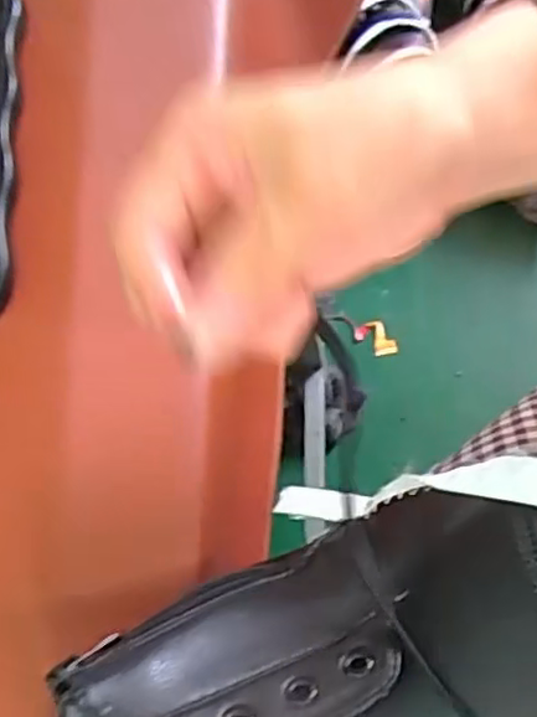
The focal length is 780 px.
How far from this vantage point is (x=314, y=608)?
0.857ft

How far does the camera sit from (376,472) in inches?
42.42

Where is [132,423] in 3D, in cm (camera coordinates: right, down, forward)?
(-5.1, 2.6, 29.8)

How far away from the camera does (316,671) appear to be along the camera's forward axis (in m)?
0.237

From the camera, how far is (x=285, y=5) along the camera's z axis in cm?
47.1

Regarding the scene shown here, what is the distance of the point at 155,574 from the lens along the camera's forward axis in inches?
11.13

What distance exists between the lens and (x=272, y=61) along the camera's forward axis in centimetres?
49.8

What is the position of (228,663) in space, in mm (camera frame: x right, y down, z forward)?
(-12, 98, 241)

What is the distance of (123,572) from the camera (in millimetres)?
283

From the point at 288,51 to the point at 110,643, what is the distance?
1.230 feet

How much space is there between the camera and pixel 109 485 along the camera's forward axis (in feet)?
0.961

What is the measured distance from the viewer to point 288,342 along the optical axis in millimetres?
247

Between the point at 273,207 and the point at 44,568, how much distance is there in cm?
15.9

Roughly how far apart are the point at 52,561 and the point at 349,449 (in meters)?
0.823

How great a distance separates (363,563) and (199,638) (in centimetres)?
6.8

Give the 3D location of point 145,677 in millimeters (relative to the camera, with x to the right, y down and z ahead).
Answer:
(-38, 99, 234)
